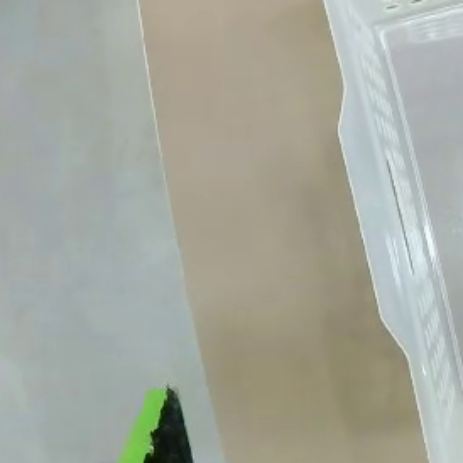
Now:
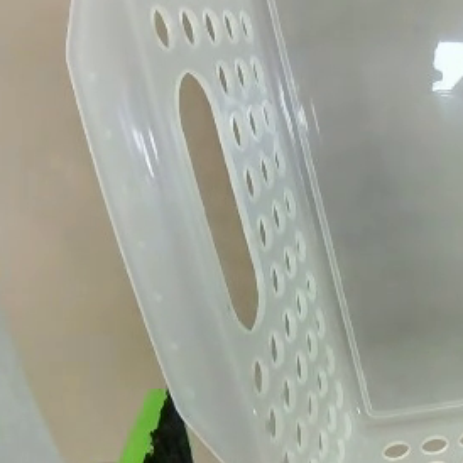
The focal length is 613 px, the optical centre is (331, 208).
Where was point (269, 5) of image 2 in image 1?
[404, 128]
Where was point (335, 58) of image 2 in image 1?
[443, 158]
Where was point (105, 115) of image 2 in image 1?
[356, 160]
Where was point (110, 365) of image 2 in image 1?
[279, 368]
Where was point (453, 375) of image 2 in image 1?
out of view
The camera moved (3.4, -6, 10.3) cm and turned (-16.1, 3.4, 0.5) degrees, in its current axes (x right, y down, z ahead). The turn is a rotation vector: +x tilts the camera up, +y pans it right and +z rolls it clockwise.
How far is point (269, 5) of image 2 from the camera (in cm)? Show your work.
In image 1: (404, 128)
Lens distortion: too large to triangulate
Estimated depth: about 16.1 cm
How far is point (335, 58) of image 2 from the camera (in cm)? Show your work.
In image 1: (443, 158)
Lens distortion: small
With the camera's turn undone = (443, 158) rotated by (16.1, -3.4, -0.5) degrees = (410, -24)
Shift in y = -24 - 58 = -82 px
Pixels from centre = -24 - 208 = -232 px
Depth = (focal length * move down - pixels from centre * move ahead) / shift = (613 * (-6) - (-232) * 10.3) / (-82) = (-3678 - (-2389.6)) / (-82) = -1288.4 / (-82) = 15.7 cm
